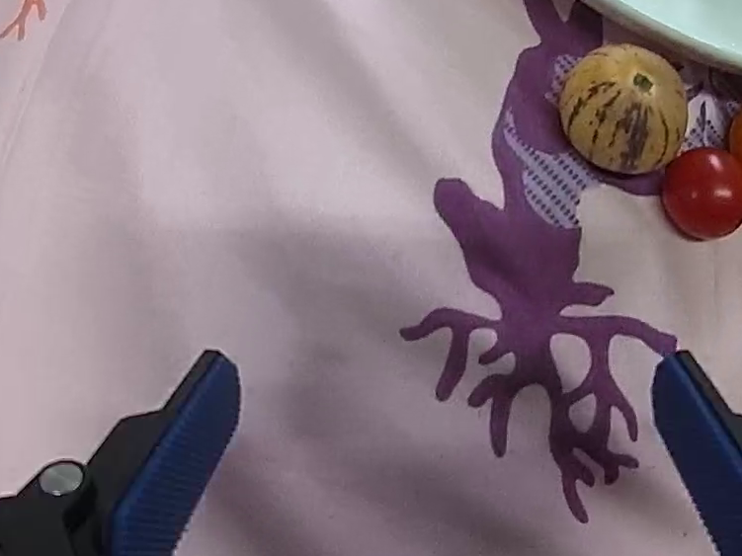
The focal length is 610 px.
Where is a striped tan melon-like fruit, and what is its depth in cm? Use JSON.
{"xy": [621, 102], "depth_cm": 17.3}
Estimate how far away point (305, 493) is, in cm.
15.1
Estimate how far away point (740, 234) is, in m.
0.195
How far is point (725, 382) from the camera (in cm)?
17.5
